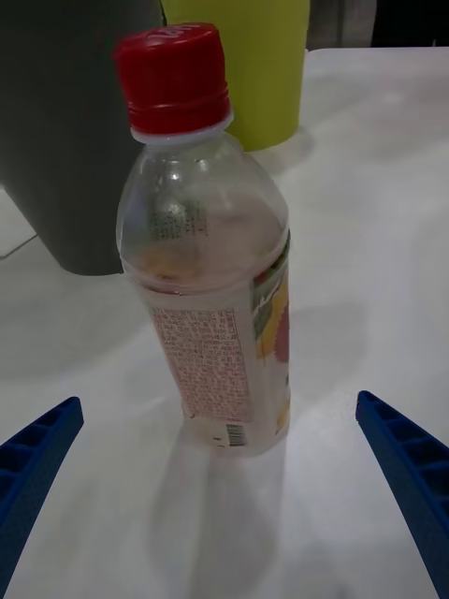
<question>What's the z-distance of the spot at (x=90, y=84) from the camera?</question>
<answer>About 24.6 cm from the camera.</answer>
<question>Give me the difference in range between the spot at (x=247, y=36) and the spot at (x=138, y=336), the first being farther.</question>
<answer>It's 11.2 cm farther away.</answer>
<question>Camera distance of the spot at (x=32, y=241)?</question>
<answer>Depth: 43.0 cm.</answer>
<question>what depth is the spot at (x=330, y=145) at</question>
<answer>50.4 cm from the camera.</answer>
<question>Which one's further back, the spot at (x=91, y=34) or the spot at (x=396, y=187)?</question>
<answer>Looks like the spot at (x=396, y=187).</answer>
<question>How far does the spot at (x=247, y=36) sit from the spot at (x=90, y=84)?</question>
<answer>roughly 26.2 cm</answer>
